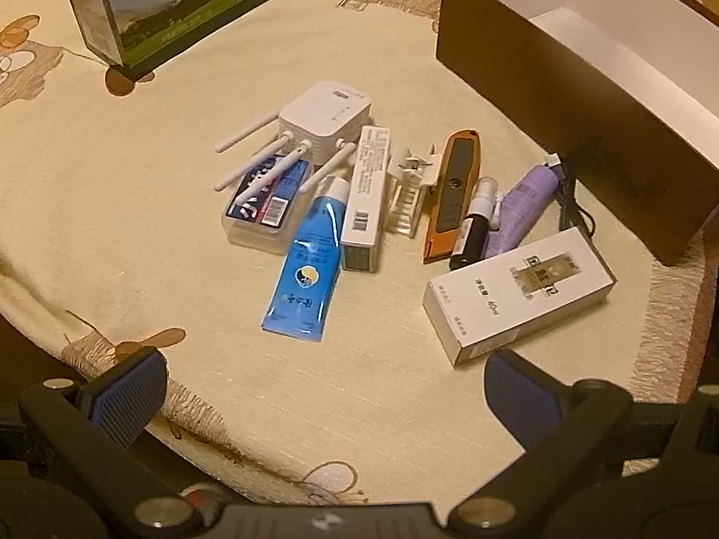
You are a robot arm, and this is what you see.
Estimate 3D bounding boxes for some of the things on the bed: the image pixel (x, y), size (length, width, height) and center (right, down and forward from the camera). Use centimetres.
1. white rectangular box: [362, 231], [12.4, 2.8, 3.9], [0.7, -6.0, 46.4] cm
2. blue tube: [297, 308], [13.4, 4.3, 2.4], [-3.5, -1.1, 44.3] cm
3. orange utility knife: [459, 168], [14.4, 3.4, 1.7], [8.3, -6.7, 48.1] cm

